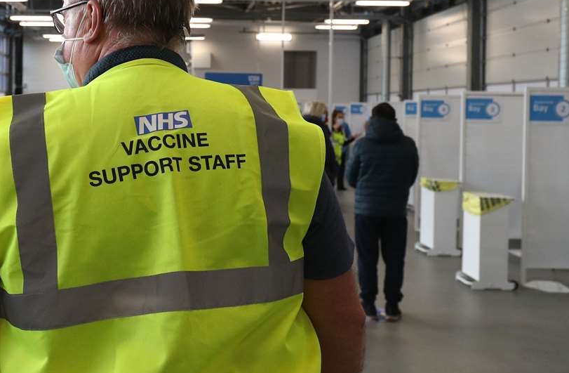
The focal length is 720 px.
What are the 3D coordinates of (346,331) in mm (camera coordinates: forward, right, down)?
(1330, 104, 253)

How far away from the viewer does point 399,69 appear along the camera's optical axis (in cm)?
2128

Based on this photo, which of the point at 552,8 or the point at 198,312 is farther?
the point at 552,8

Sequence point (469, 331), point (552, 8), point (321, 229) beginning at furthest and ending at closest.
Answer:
point (552, 8), point (469, 331), point (321, 229)

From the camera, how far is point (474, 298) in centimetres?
725

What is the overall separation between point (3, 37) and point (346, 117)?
1211 cm

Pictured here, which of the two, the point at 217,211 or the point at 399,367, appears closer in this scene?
the point at 217,211

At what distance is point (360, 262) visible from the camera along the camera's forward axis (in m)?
5.99

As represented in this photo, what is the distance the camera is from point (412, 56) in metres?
20.4

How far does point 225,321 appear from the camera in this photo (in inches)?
40.4

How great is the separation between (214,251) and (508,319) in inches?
233

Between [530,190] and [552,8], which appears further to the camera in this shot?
[552,8]

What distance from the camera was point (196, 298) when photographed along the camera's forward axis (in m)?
1.01

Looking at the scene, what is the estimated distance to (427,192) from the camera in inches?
371

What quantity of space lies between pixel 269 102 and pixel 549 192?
277 inches

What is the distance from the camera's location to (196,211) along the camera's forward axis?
1.03 m

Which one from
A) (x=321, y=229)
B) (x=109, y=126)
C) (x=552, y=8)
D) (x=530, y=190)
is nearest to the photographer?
(x=109, y=126)

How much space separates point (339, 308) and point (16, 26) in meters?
24.1

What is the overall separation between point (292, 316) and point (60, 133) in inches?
18.3

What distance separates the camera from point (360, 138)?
6191mm

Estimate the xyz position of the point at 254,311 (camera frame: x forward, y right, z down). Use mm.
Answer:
(1065, -46, 180)

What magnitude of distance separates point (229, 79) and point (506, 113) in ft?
15.5

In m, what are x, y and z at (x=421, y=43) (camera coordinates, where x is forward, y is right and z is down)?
(19.75, 3.58, -3.81)
